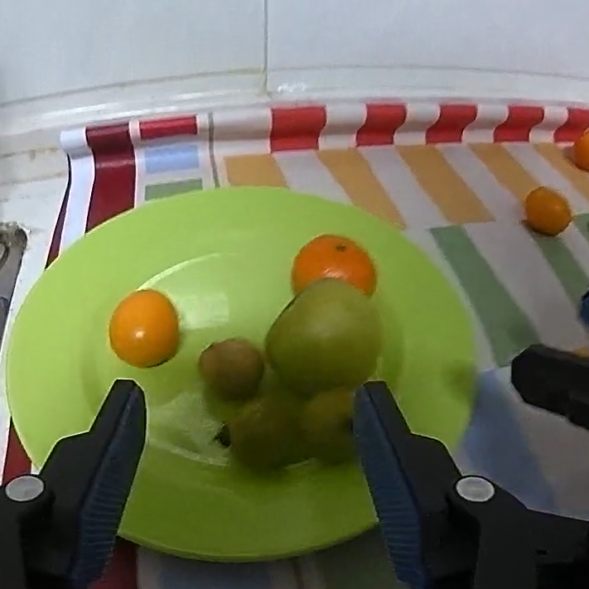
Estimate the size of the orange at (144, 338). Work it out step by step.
Actual span ~ 3.5 cm
Opposite edges: (144, 290), (144, 367)
Span in the image = 367 - 290 = 77 px
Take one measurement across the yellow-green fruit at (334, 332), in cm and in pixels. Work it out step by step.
Actual span ~ 4.8 cm
Opposite edges: (292, 388), (363, 294)
Span in the image = sqrt((363 - 292)**2 + (388 - 294)**2) = 118 px
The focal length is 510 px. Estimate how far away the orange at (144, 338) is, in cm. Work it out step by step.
Distance from the camera = focal length * actual span / span in the image = 510 * 3.5 / 77 = 23.2 cm
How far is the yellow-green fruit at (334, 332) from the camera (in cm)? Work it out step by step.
Distance from the camera = focal length * actual span / span in the image = 510 * 4.8 / 118 = 20.7 cm
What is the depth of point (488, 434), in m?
0.20
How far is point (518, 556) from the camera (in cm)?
5.8
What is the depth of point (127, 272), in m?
0.27
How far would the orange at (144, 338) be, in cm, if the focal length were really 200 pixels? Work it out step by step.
Distance from the camera = focal length * actual span / span in the image = 200 * 3.5 / 77 = 9.1 cm
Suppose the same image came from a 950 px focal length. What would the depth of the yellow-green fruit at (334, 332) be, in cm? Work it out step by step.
Distance from the camera = focal length * actual span / span in the image = 950 * 4.8 / 118 = 38.6 cm
